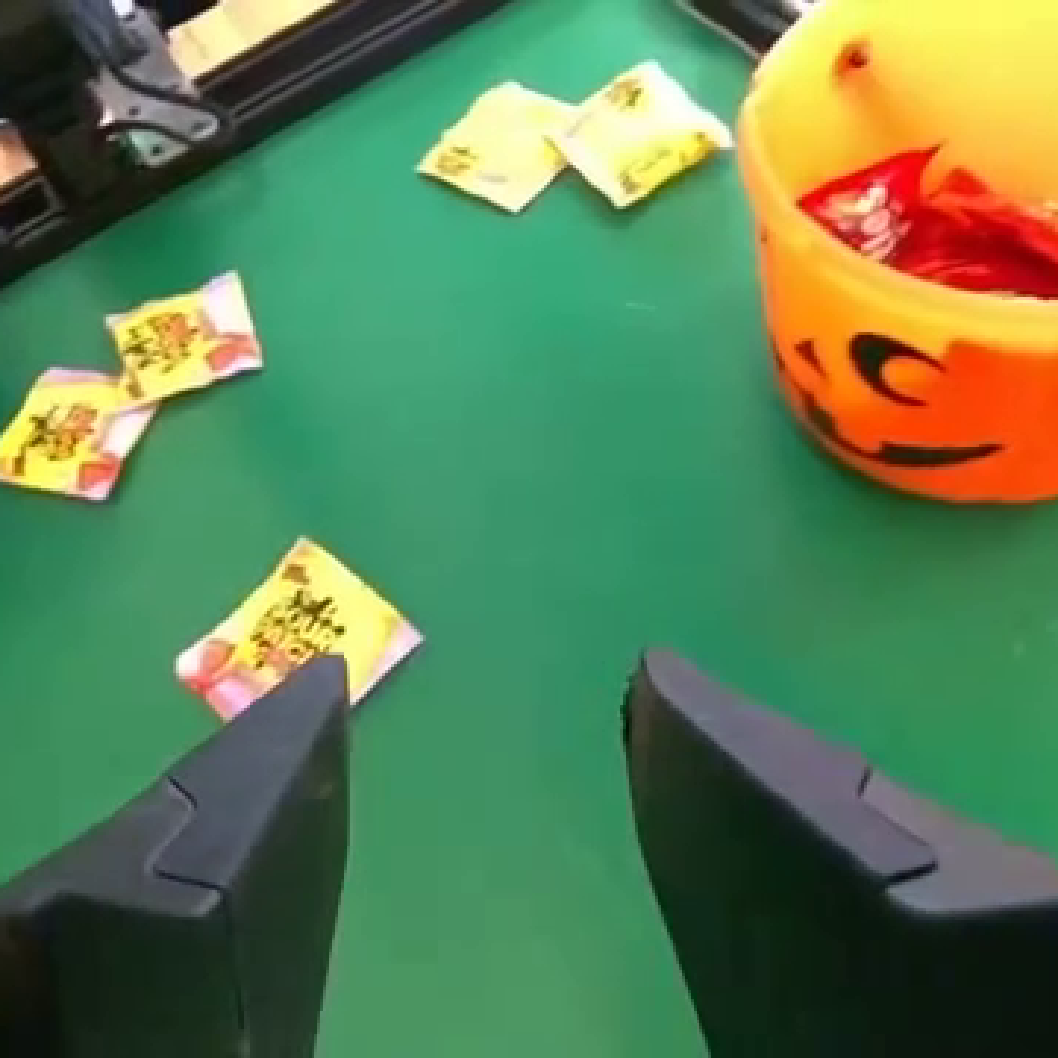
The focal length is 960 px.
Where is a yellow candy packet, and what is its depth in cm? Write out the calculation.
Pixel: (642, 133)
Edges: (586, 175), (688, 101)
Size in the image = √((688 − 586)² + (175 − 101)²) = 126 px
Actual size ≈ 6.8 cm
Depth = focal length × actual size / size in the image = 960 × 6.8 / 126 = 51.8 cm
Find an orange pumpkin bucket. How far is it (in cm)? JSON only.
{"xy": [974, 395], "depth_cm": 29.0}
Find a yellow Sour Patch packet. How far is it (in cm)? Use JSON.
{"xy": [498, 160], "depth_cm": 53.6}
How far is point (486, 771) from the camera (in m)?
0.364
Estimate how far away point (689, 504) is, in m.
0.399
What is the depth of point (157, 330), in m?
0.536
